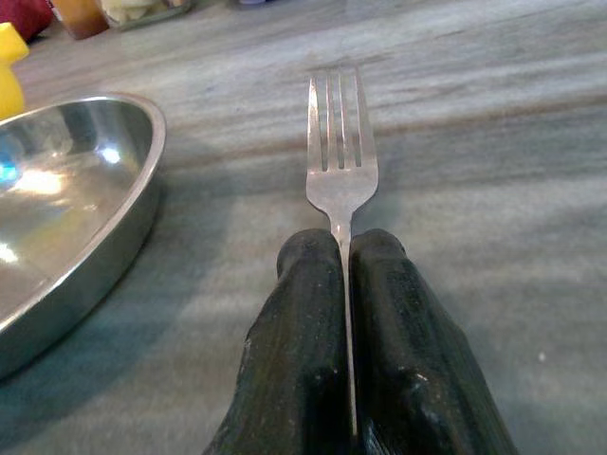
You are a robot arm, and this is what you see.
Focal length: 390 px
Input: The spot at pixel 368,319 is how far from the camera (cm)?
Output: That's 6.9 centimetres.
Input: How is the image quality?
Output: The image is a little soft and grainy, but well lit enough to make out the main objects clearly.
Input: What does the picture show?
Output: A black two-fingered gripper is over a metal fork on a grey streaked surface, with a shiny metal bowl to the left and a few partly visible items along the top edge.
